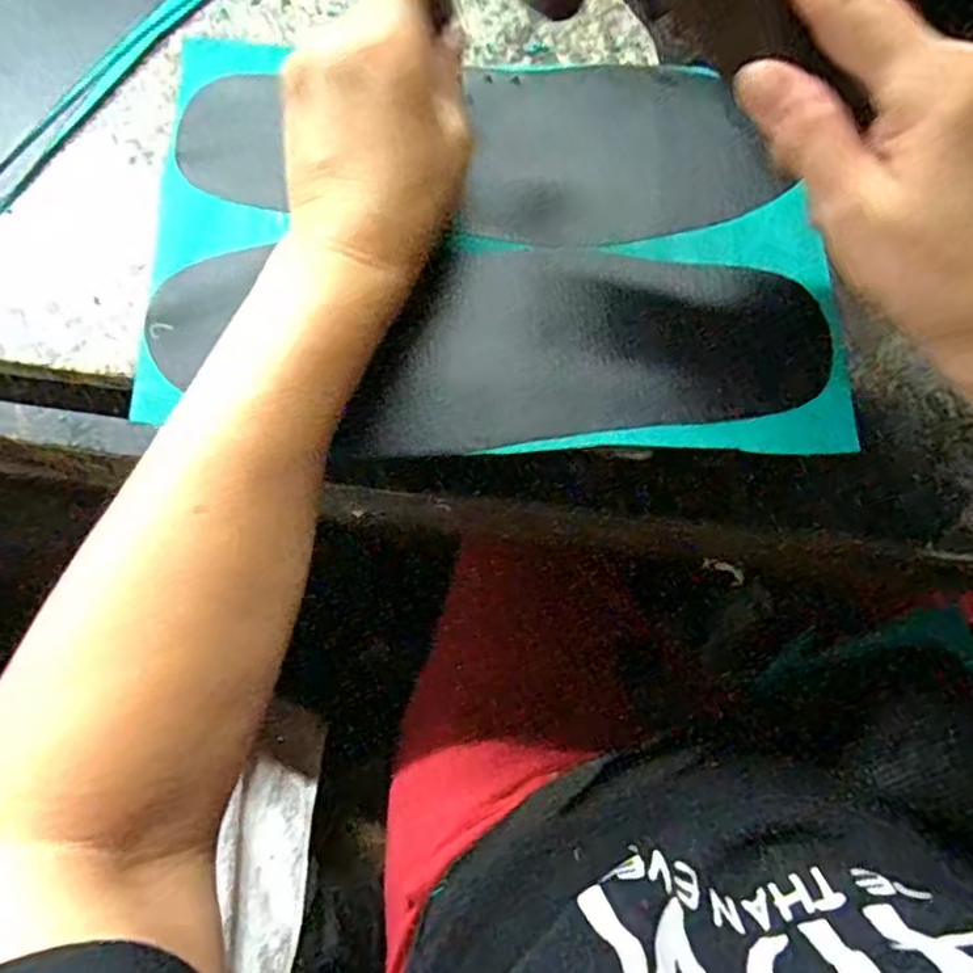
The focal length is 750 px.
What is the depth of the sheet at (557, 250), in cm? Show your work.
Edges: (153, 255), (835, 291)
Real size ≈ 30.0 cm
Size in the image = √((835 - 153)² + (291 - 255)²) = 683 px
Distance = focal length × real size / size in the image = 750 × 30.0 / 683 = 32.9 cm
